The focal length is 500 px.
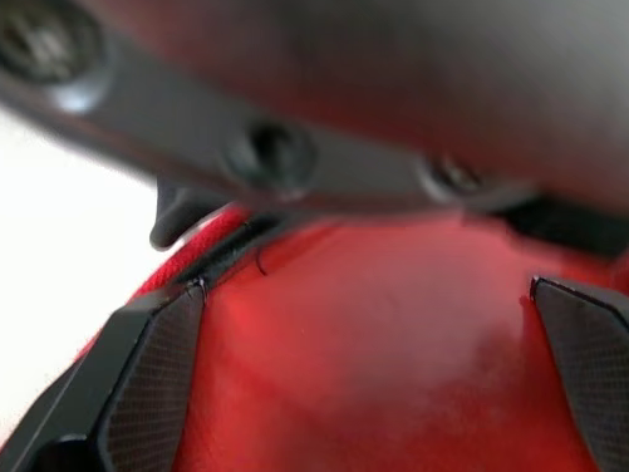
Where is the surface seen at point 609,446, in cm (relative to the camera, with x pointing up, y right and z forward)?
(-3.2, 4.5, 7.3)

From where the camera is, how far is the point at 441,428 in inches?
3.48

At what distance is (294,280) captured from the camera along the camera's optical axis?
10.2 centimetres

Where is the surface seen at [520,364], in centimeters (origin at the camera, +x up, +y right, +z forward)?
(-2.5, 4.0, 9.4)

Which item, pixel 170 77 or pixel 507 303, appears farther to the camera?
pixel 507 303

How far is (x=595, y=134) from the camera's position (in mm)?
46

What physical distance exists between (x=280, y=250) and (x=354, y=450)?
4.2 centimetres

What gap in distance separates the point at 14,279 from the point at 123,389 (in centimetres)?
7.8

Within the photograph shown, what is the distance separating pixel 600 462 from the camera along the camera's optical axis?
2.95 inches

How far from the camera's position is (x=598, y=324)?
7.8 centimetres

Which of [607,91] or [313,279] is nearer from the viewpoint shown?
[607,91]

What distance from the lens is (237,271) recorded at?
0.339ft

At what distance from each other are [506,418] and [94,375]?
0.230ft

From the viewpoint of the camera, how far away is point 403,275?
0.102 meters

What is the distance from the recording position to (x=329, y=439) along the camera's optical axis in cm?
8.6

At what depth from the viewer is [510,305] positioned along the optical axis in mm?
100

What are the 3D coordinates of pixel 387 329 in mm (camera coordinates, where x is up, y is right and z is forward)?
(-18, 14, 97)

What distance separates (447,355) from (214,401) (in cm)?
4.5

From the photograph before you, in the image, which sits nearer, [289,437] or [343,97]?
[343,97]

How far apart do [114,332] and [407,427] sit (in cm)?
5.3
